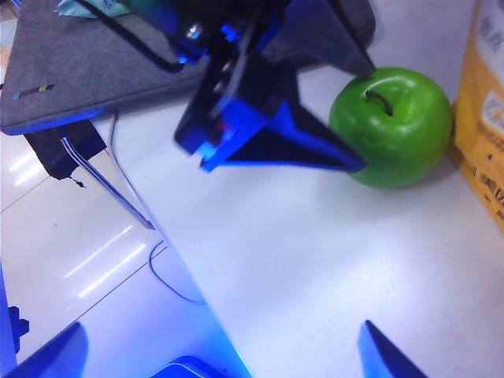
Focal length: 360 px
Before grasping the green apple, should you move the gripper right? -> Yep
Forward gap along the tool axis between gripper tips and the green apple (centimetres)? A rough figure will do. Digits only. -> 16
